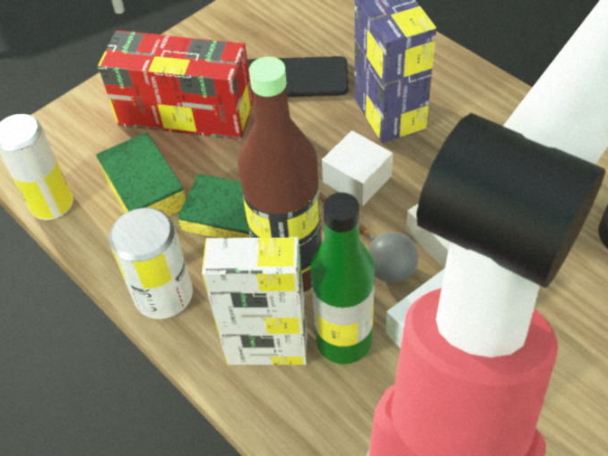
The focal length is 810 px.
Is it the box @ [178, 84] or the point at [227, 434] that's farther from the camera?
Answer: The box @ [178, 84].
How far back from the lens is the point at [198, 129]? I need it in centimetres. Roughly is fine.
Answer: ~104 cm.
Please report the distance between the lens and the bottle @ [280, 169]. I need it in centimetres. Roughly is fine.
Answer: ~74 cm.
